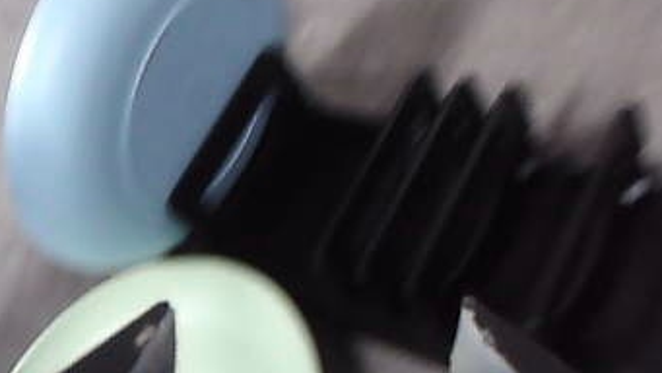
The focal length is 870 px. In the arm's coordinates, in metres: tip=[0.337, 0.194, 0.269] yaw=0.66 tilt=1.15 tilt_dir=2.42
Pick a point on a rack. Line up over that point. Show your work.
Rack: pixel (536, 218)
Where the gripper would land: below the image
Offset right in the image ≈ 0.016 m
Offset up in the image ≈ 0.184 m
Image right, in the arm's axes = (cos(yaw), sin(yaw)) = (cos(0.66), sin(0.66)) = (0.790, 0.613)
Image up, in the arm's axes = (-sin(yaw), cos(yaw)) = (-0.613, 0.790)
Move = offset right × image right + offset up × image up = 0.016 × (0.790, 0.613) + 0.184 × (-0.613, 0.790) = (-0.100, 0.155) m
Goal = tip + move = (0.337, 0.194) + (-0.100, 0.155) = (0.237, 0.349) m
Length of the move = √((-0.100)² + 0.155²) = 0.184 m
Lined up already (within 0.02 m)? 0.184 ≥ 0.02, so no
